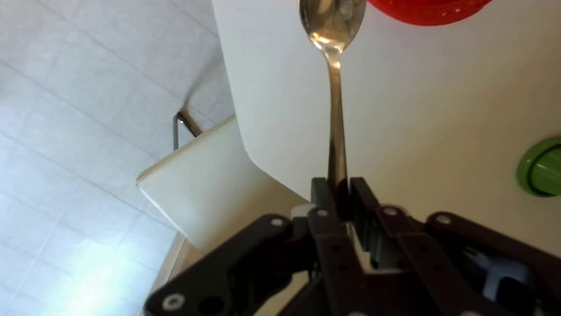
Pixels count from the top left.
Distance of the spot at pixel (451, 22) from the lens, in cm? 25.6 cm from the camera.
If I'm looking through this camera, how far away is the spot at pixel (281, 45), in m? Close to 0.290 m.
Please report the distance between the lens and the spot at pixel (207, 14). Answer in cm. Somewhere near 92.8 cm.
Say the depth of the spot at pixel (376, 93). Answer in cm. Roughly 31.0 cm from the viewpoint.
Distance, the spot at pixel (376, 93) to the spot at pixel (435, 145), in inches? Close to 3.5 in.
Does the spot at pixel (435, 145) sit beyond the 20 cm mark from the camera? Yes.
